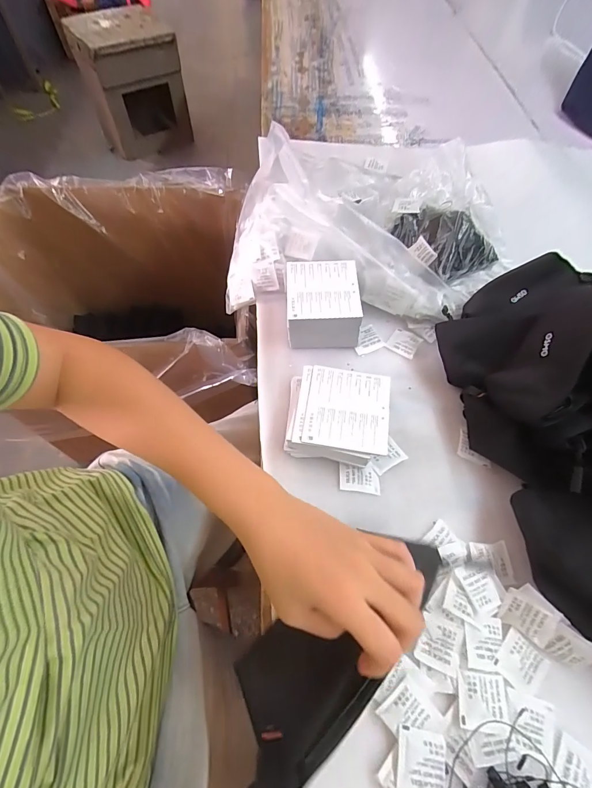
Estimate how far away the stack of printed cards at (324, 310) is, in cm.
49.8
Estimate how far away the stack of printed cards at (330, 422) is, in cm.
42.8
